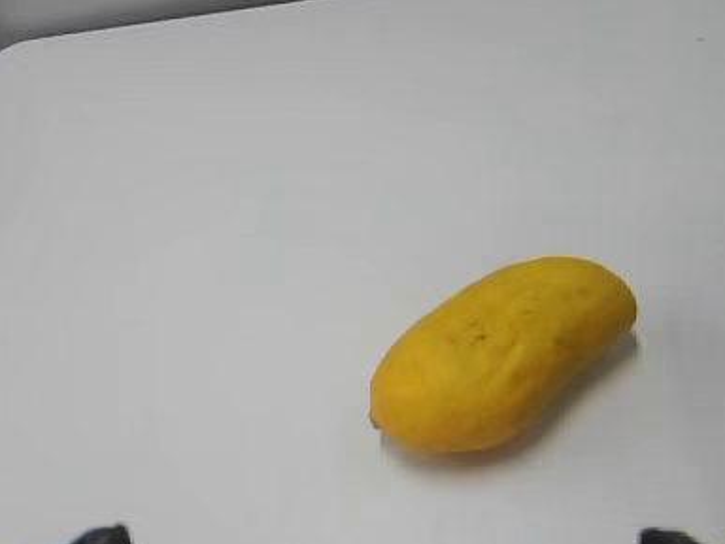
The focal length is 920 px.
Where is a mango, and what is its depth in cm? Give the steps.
Pixel: (488, 361)
Edges: (405, 443), (588, 260)
Span in pixels = √((588 − 405)² + (443 − 260)²) = 259 px
True span ≈ 11.1 cm
Distance from the camera = focal length × true span ÷ span in pixels = 920 × 11.1 ÷ 259 = 39.4 cm
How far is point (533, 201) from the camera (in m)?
0.472
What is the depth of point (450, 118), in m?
0.513
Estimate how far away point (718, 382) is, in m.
0.401
